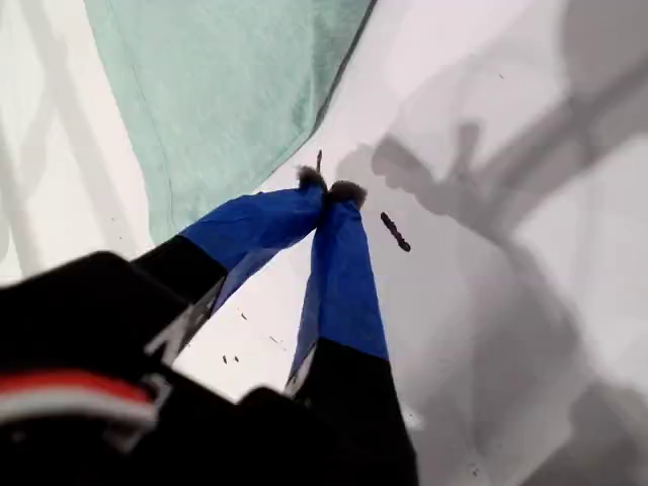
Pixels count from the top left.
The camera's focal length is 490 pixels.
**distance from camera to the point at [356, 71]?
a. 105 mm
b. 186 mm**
b

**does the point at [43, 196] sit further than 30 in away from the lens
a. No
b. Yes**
a

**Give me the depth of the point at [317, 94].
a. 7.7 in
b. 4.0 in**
a

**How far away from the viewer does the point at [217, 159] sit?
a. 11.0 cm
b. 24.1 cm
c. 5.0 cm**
b

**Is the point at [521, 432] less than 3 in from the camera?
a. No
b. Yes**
a

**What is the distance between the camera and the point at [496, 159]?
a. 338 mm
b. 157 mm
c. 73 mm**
b

